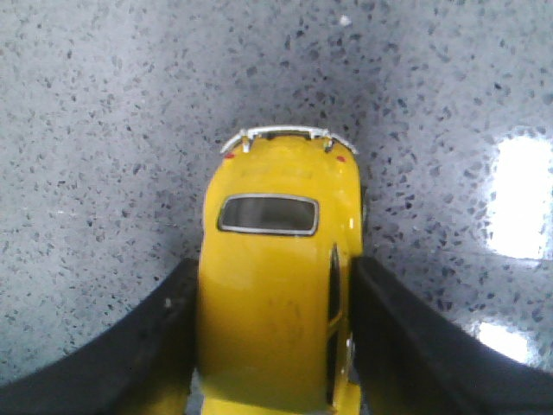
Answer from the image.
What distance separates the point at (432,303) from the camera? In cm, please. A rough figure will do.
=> Its depth is about 13 cm.
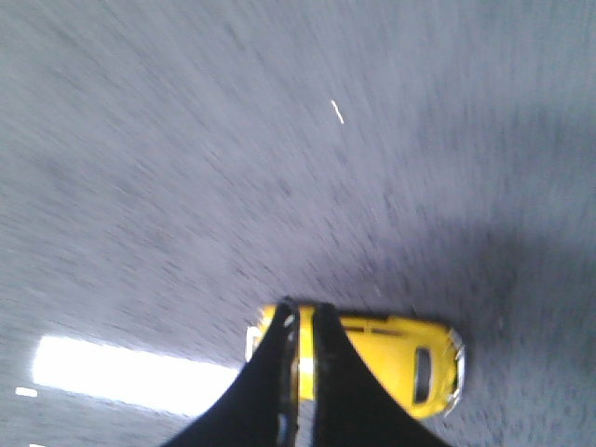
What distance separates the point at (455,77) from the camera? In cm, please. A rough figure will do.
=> Its depth is about 28 cm.
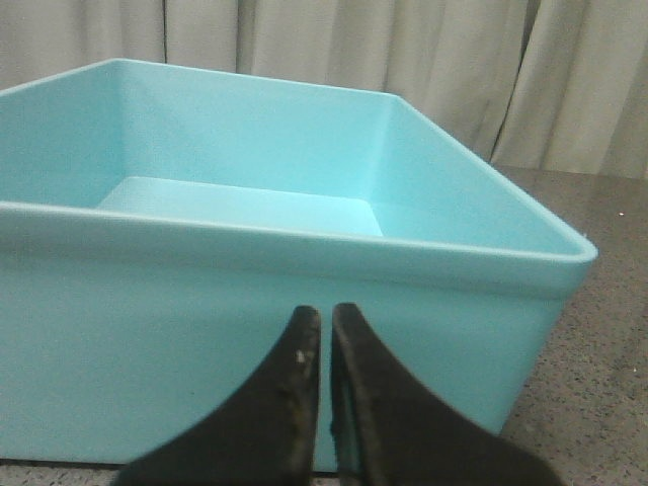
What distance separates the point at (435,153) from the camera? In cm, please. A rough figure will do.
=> Its depth is about 30 cm.
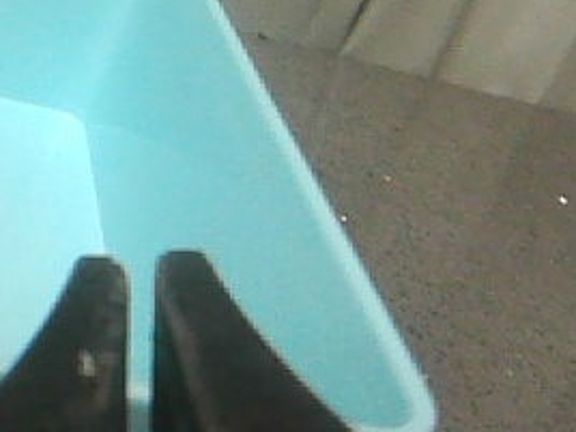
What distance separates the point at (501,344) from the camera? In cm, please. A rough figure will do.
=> Its depth is about 46 cm.
